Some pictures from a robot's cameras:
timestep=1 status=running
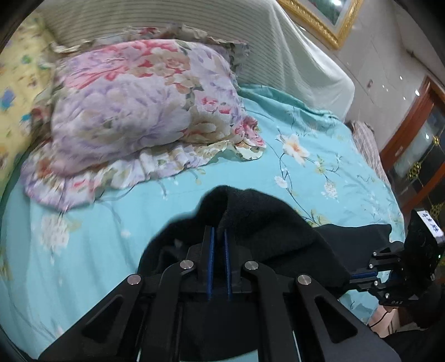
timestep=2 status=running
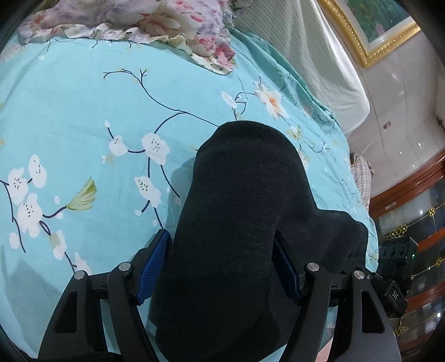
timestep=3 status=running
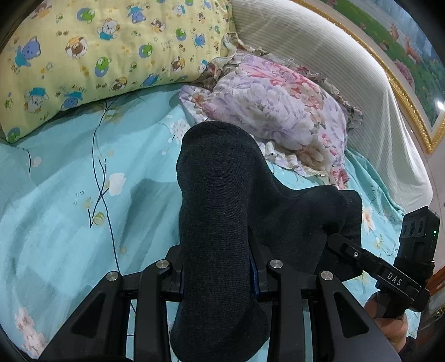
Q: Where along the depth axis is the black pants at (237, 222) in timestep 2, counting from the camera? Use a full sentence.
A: The range from the camera to the black pants at (237, 222) in timestep 2 is 9.2 centimeters.
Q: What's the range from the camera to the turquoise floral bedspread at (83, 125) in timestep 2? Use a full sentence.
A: The turquoise floral bedspread at (83, 125) in timestep 2 has a depth from the camera of 10.4 centimeters.
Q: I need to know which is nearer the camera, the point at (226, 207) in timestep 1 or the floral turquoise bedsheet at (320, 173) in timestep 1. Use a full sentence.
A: Comparing how far the point at (226, 207) in timestep 1 and the floral turquoise bedsheet at (320, 173) in timestep 1 are from the camera, the nearer is the point at (226, 207) in timestep 1.
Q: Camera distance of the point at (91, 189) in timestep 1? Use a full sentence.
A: The point at (91, 189) in timestep 1 sits 18.6 centimeters from the camera.
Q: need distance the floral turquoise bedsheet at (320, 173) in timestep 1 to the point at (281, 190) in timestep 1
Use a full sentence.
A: The segment joining the floral turquoise bedsheet at (320, 173) in timestep 1 and the point at (281, 190) in timestep 1 has a length of 19.7 centimeters.
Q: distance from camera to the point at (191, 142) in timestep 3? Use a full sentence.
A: Looking through the camera, the point at (191, 142) in timestep 3 is about 11.5 centimeters away.
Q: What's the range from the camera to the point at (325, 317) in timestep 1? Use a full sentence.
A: The range from the camera to the point at (325, 317) in timestep 1 is 4.8 centimeters.
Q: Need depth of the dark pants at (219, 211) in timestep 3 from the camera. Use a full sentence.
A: Looking through the camera, the dark pants at (219, 211) in timestep 3 is about 8.9 centimeters away.
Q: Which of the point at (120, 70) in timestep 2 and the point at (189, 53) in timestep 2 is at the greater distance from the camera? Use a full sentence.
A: Between the point at (120, 70) in timestep 2 and the point at (189, 53) in timestep 2, the object deeper in the scene is the point at (189, 53) in timestep 2.
